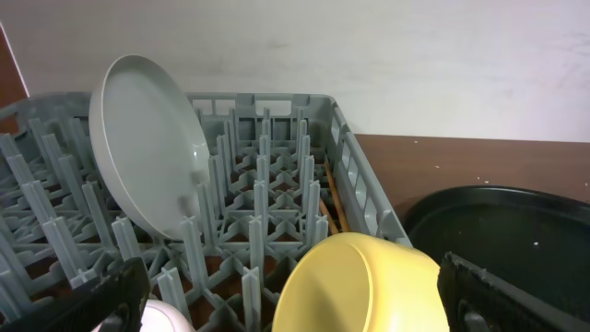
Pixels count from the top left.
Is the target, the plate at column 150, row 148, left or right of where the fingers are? left
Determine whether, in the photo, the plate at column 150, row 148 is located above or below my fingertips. above
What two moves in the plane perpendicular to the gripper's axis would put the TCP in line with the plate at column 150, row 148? left by 0.149 m; down by 0.047 m
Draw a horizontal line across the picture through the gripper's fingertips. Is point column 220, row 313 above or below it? below
